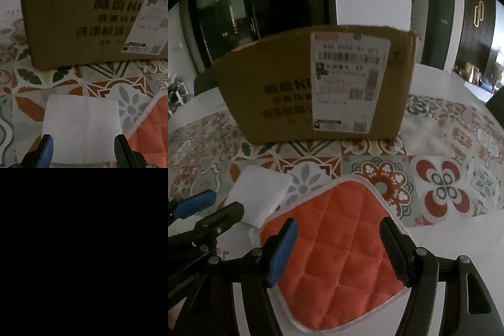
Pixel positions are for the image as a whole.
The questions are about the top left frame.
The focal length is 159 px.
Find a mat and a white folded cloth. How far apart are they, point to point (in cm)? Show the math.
Mat: pixel (166, 130), depth ≈ 17.1 cm
White folded cloth: pixel (82, 126), depth ≈ 16.7 cm
Difference in the image plane ≈ 10.2 cm
Depth difference = 17.1 − 16.7 = 0.4 cm
Straight-line distance = √(difference in the image plane² + depth difference²) = √(10.2² + 0.4²) = 10.2 cm
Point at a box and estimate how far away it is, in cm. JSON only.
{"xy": [100, 8], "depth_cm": 14.2}
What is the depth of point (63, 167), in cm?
14.3
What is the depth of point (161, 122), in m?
0.177
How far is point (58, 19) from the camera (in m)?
0.143
